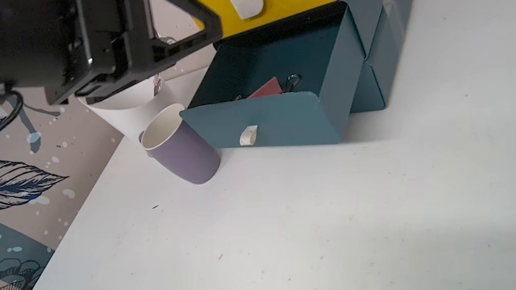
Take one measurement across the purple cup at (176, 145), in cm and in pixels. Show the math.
True size ~ 12.0 cm
Edge pixels: (155, 116), (204, 182)
Apparent size = sqrt((204 - 155)**2 + (182 - 116)**2) = 82 px
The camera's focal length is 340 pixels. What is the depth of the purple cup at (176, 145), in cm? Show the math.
Depth = focal length * true size / apparent size = 340 * 12.0 / 82 = 49.8 cm
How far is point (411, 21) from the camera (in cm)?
49.4
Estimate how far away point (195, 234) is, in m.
0.484
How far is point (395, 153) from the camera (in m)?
0.382
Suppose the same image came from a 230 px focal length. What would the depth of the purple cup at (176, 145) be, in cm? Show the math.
Depth = focal length * true size / apparent size = 230 * 12.0 / 82 = 33.7 cm
